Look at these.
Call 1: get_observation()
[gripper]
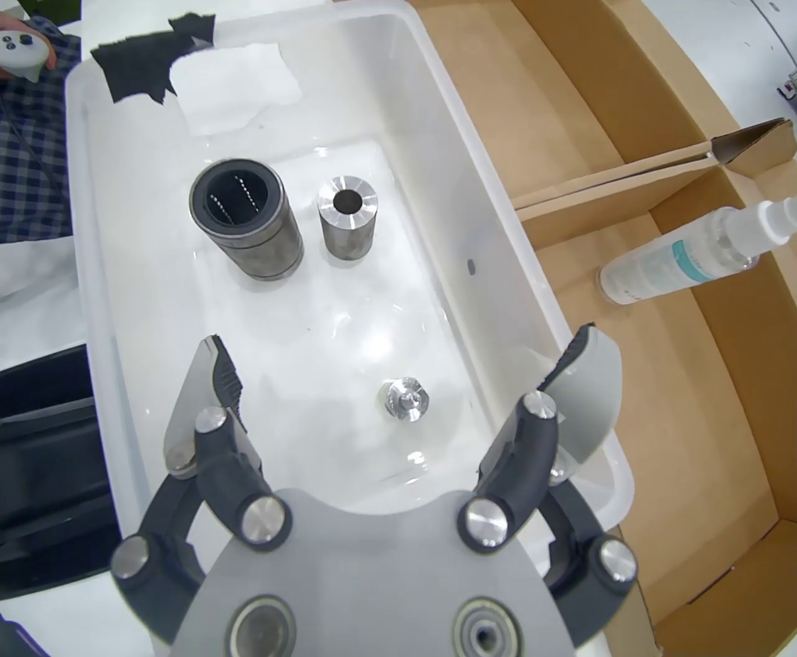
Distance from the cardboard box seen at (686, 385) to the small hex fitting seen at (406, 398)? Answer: 24.3 centimeters.
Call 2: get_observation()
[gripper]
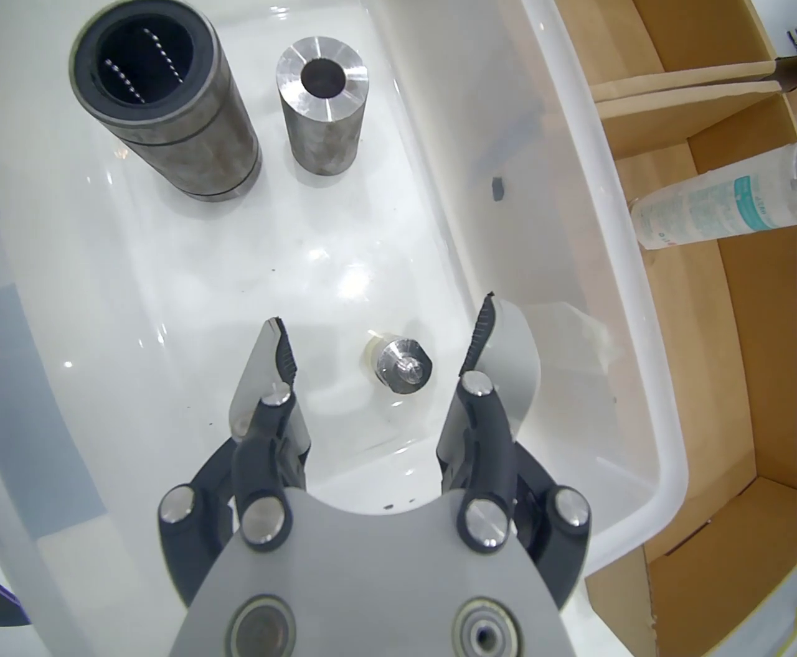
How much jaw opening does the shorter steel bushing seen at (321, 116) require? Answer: 3.5 centimeters.
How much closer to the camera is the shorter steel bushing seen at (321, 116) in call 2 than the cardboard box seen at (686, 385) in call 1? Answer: 11.3 centimeters.
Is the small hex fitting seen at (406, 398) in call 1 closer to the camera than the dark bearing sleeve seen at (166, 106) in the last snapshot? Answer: No.
